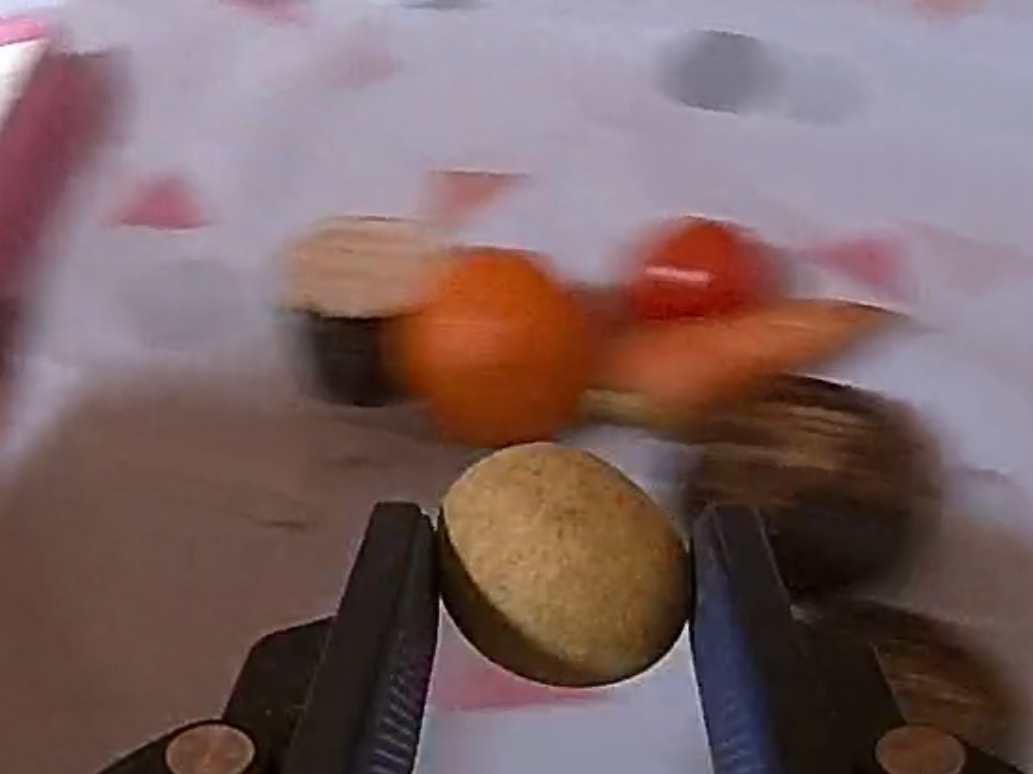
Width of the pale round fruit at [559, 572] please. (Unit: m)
0.026
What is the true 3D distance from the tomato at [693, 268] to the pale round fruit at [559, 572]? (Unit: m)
0.131
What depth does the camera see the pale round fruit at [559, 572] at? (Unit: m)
0.111
